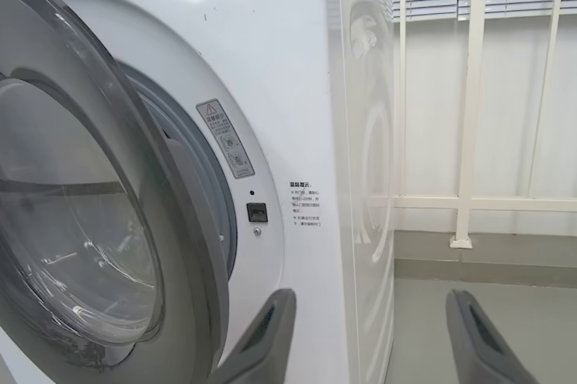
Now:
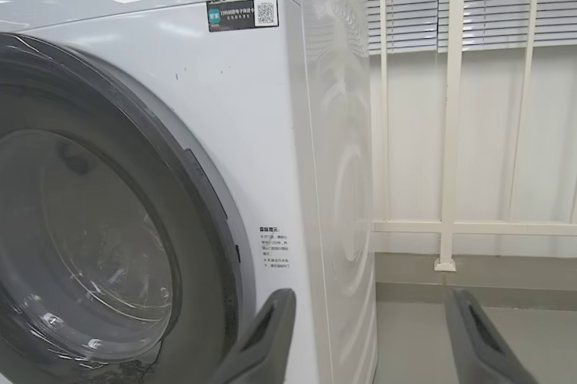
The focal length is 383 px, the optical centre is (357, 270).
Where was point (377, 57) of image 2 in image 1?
[396, 25]
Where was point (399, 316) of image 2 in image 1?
[415, 294]
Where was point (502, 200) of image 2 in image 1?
[520, 176]
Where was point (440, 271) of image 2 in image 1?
[456, 248]
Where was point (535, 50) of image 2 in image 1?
[561, 17]
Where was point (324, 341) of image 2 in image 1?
[352, 307]
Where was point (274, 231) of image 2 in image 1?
[305, 186]
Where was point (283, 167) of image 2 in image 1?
[317, 117]
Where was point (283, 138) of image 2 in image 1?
[318, 84]
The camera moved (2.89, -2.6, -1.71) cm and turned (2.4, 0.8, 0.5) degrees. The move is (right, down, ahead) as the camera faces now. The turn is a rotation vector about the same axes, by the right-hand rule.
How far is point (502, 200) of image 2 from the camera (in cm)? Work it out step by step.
In image 1: (520, 176)
Lens distortion: small
With the camera's turn undone = (520, 176) rotated by (-2.4, -0.8, -0.5) degrees = (511, 192)
Disparity in x = 511 − 502 = 9 px, too small to triangulate
Depth ≈ 132.8 cm
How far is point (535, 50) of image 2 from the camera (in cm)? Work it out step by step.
In image 1: (561, 17)
Lens distortion: too large to triangulate
Depth ≈ 114.5 cm
